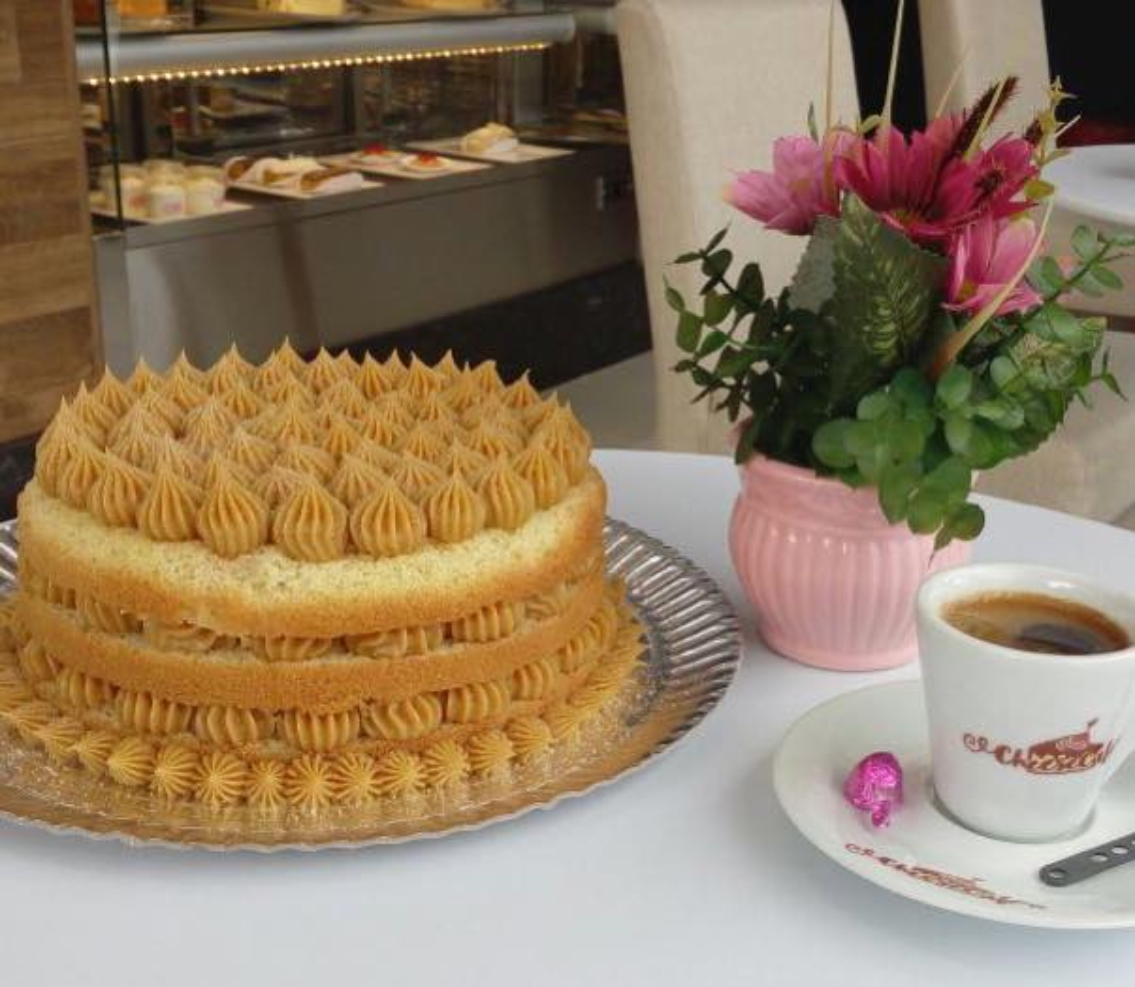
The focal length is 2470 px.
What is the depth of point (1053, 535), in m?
1.22
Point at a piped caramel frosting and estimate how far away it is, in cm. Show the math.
Pixel: (315, 443)
Edge pixels: (40, 454), (586, 451)
Apparent size = sqrt((586 - 40)^2 + (454 - 451)^2) = 546 px
Real size ≈ 23.7 cm
Depth = focal length * real size / apparent size = 2470 * 23.7 / 546 = 107.2 cm
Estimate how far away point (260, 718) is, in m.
1.03
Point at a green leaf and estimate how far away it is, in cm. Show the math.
Pixel: (878, 300)
Edge pixels: (866, 388), (883, 223)
Apparent size = sqrt((883 - 866)^2 + (388 - 223)^2) = 166 px
Real size ≈ 7.0 cm
Depth = focal length * real size / apparent size = 2470 * 7.0 / 166 = 104.2 cm
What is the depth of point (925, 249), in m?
1.05
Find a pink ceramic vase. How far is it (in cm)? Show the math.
Pixel: (829, 567)
Edge pixels: (740, 473), (915, 648)
Apparent size = sqrt((915 - 740)^2 + (648 - 473)^2) = 247 px
Real size ≈ 11.1 cm
Depth = focal length * real size / apparent size = 2470 * 11.1 / 247 = 111.0 cm
